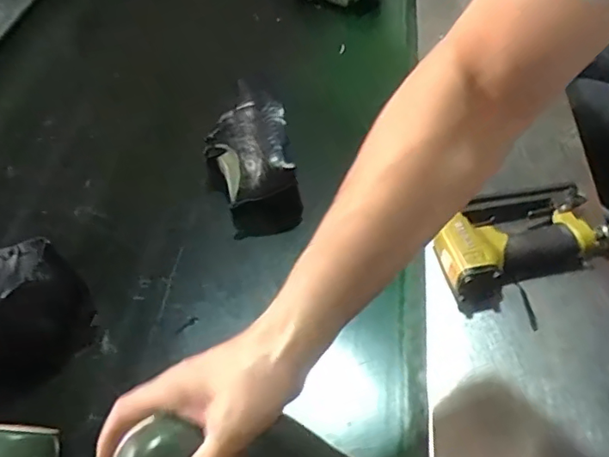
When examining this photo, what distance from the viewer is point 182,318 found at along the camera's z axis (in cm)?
66.5

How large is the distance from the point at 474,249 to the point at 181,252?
37.0 cm

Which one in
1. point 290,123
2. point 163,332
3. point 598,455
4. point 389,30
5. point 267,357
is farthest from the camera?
point 389,30

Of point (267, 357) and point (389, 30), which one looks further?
point (389, 30)

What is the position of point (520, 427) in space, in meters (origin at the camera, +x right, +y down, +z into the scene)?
(0.207, 0.191, 0.536)

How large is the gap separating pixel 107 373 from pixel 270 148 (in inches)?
13.43

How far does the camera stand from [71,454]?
592mm

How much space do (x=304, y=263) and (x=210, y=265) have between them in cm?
37.4

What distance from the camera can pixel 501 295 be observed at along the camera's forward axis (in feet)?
2.028

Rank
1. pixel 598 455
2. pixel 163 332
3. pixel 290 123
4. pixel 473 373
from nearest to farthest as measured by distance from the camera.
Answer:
pixel 598 455 → pixel 473 373 → pixel 163 332 → pixel 290 123

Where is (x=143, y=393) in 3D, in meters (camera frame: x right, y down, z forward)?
(-0.105, 0.108, 0.364)

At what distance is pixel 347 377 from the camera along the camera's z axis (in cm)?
60.5

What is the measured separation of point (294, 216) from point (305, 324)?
0.413m

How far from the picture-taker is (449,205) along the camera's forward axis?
384mm

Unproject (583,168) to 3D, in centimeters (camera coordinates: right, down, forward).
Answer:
(39.3, -8.4, 78.9)

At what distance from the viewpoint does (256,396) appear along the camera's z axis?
0.333 metres

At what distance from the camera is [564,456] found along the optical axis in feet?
1.696

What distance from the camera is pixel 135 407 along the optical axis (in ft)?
1.185

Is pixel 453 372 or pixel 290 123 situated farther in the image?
pixel 290 123

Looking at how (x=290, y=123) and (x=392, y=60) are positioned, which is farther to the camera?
(x=392, y=60)

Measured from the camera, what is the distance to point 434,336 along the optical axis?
1.974ft

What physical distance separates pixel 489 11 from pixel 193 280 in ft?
1.564
